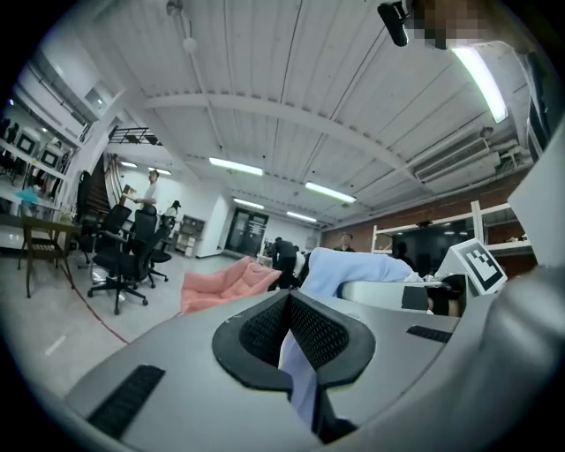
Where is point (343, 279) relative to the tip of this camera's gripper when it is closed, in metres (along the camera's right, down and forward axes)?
(0.049, 0.000, 0.012)

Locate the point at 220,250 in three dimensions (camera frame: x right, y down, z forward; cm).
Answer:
(-280.7, 105.3, 527.1)

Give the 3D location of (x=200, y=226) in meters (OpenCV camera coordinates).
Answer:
(-2.920, 0.035, 4.103)

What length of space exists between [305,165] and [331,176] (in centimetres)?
66.8

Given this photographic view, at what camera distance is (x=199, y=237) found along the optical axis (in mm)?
4028

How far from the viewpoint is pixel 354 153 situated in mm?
2058

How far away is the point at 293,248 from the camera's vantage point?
2581mm

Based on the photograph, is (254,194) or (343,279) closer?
(343,279)

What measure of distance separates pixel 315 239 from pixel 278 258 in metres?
3.367

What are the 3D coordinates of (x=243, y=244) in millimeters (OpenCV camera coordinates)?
(-1773, 800, 5278)

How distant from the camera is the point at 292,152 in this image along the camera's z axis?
8.093 ft

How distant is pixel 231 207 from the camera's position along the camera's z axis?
222.38 inches

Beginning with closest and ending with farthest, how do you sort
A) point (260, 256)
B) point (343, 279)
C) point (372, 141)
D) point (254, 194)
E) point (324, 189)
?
point (343, 279), point (372, 141), point (324, 189), point (260, 256), point (254, 194)

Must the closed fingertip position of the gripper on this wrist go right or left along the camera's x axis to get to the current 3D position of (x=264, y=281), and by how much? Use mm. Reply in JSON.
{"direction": "left", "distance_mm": 186}

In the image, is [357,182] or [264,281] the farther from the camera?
[357,182]

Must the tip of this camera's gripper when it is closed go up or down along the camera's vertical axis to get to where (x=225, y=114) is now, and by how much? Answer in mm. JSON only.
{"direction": "up", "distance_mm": 1927}

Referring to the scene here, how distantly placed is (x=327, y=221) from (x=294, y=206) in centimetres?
152.7

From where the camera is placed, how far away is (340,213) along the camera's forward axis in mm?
5003

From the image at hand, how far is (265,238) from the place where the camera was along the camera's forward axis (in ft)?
17.342

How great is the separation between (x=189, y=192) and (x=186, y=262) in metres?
2.619

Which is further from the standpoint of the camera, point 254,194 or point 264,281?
point 254,194

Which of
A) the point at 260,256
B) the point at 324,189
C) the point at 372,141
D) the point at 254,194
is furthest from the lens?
the point at 254,194

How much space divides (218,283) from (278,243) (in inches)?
61.99

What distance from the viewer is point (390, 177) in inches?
84.93

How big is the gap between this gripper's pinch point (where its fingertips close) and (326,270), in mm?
41

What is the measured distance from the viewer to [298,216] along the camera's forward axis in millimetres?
5356

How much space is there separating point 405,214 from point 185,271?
534.3 cm
